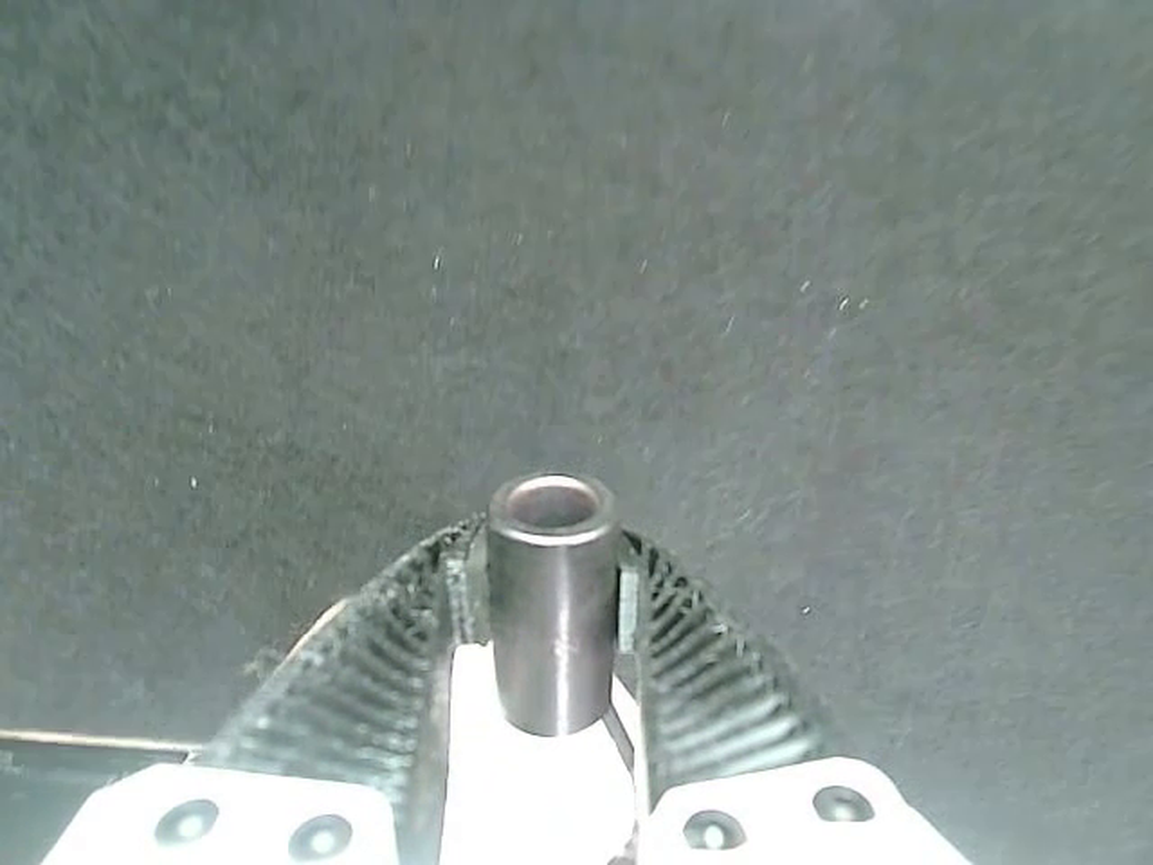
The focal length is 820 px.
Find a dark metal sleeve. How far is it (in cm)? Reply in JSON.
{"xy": [566, 599], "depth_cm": 11.9}
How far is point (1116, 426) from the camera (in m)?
0.23
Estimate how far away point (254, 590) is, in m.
0.24
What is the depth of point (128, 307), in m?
0.22
